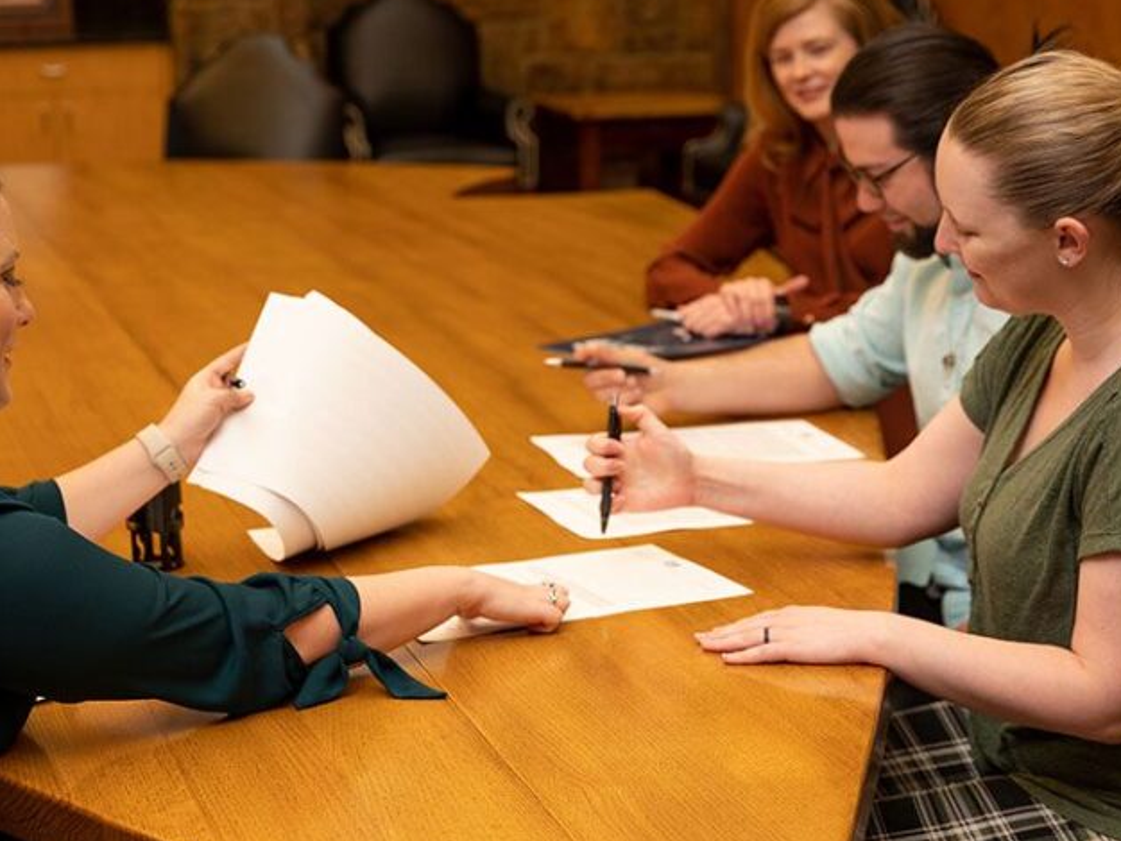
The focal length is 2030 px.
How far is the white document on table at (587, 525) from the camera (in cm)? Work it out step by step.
Edges: (517, 493), (723, 528)
Real size ≈ 21.2 cm
Size in pixels = √((723 − 517)² + (528 − 493)²) = 209 px
Depth = focal length × real size ÷ size in pixels = 2030 × 21.2 ÷ 209 = 205.9 cm
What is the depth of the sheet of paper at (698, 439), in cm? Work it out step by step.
Edges: (549, 456), (838, 437)
Real size ≈ 33.2 cm
Size in pixels = √((838 − 549)² + (456 − 437)²) = 290 px
Depth = focal length × real size ÷ size in pixels = 2030 × 33.2 ÷ 290 = 232.4 cm
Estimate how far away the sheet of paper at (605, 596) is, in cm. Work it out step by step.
Edges: (421, 640), (749, 589)
Real size ≈ 30.6 cm
Size in pixels = √((749 − 421)² + (640 − 589)²) = 332 px
Depth = focal length × real size ÷ size in pixels = 2030 × 30.6 ÷ 332 = 187.1 cm
